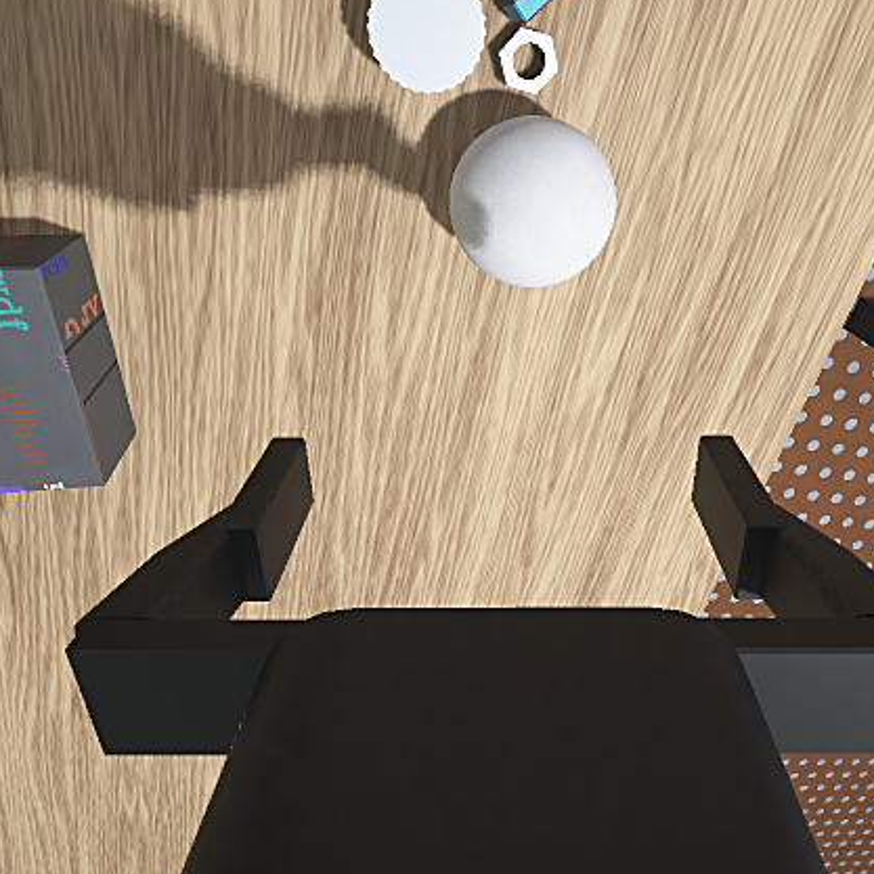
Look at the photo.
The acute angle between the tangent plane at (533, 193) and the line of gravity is 68 degrees.
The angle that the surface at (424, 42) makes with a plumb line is 90 degrees.
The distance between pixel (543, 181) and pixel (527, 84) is 5 cm.
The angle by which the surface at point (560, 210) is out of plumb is 79 degrees.
